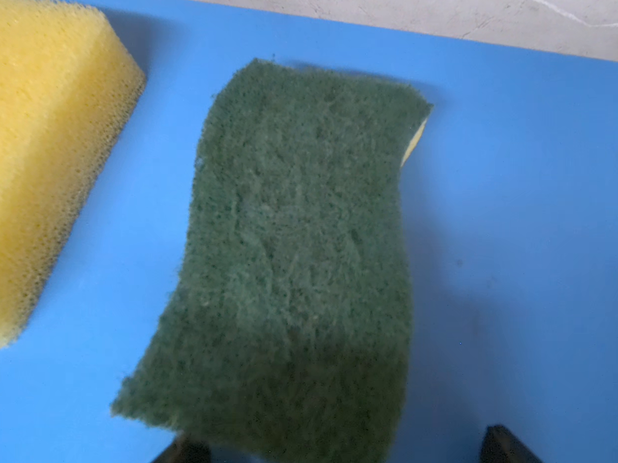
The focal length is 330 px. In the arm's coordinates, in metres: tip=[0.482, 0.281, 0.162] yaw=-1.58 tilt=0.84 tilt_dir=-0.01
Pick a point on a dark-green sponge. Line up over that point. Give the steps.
Dark-green sponge: at (273, 368)
Going straight down, the gripper lands at: (342, 440)
Gap right in the picture ≈ -0.018 m
Gap up in the picture ≈ 0.018 m
Picture right, in the arm's axes = (cos(yaw), sin(yaw)) = (cos(-1.58), sin(-1.58)) = (-0.009, -1.000)
Picture up, in the arm's axes = (-sin(yaw), cos(yaw)) = (1.000, -0.009)
Move = gap right × picture right + gap up × picture up = -0.018 × (-0.009, -1.000) + 0.018 × (1.000, -0.009) = (0.018, 0.018) m
New position = tip + move = (0.482, 0.281) + (0.018, 0.018) = (0.500, 0.299) m
Distance to move = √(0.018² + 0.018²) = 0.025 m
Lined up already (within 0.02 m)? 0.025 ≥ 0.02, so no
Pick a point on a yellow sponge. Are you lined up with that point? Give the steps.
Yellow sponge: at (18, 81)
Going straight down, the gripper lands at: (342, 440)
Gap right in the picture ≈ -0.106 m
Gap up in the picture ≈ 0.102 m
Picture right, in the arm's axes = (cos(yaw), sin(yaw)) = (cos(-1.58), sin(-1.58)) = (-0.009, -1.000)
Picture up, in the arm's axes = (-sin(yaw), cos(yaw)) = (1.000, -0.009)
Move = gap right × picture right + gap up × picture up = -0.106 × (-0.009, -1.000) + 0.102 × (1.000, -0.009) = (0.103, 0.105) m
New position = tip + move = (0.482, 0.281) + (0.103, 0.105) = (0.585, 0.386) m
Distance to move = √(0.103² + 0.105²) = 0.147 m
Lined up (within 0.02 m)? 0.147 ≥ 0.02, so no
